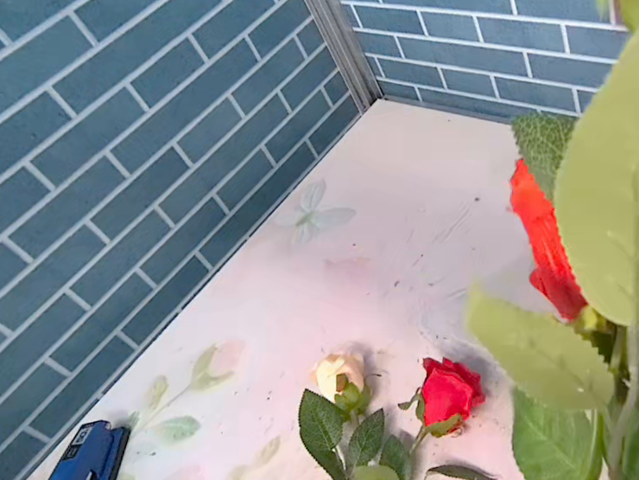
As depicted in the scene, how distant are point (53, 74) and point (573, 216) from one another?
2.253 feet

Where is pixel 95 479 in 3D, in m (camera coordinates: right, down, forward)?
(-0.201, 0.217, 0.661)

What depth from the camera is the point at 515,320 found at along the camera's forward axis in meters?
0.123

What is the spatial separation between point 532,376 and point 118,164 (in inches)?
27.63

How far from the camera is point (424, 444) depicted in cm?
51.5

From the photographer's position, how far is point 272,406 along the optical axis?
63.1 cm

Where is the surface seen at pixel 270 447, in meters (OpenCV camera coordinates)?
(-0.038, 0.185, 0.599)

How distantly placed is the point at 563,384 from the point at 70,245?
70.7 cm

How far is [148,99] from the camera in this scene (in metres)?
0.769

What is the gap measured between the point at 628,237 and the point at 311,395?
0.480m

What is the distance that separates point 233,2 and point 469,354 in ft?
1.702

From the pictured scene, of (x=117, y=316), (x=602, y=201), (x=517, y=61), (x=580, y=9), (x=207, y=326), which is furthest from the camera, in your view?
(x=117, y=316)

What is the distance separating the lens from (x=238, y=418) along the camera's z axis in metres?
0.641

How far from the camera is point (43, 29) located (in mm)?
691

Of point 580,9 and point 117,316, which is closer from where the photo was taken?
point 580,9

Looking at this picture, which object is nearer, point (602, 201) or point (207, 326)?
point (602, 201)

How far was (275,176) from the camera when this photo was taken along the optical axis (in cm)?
90.5

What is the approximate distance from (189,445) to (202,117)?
1.230 feet

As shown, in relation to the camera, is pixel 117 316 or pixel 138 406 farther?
pixel 117 316

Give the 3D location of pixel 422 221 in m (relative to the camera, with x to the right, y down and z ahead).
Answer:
(0.127, -0.019, 0.695)

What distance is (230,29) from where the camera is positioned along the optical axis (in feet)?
2.649

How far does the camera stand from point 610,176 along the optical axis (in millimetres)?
102

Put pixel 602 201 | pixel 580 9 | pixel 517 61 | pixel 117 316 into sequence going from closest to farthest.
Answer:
pixel 602 201
pixel 580 9
pixel 517 61
pixel 117 316
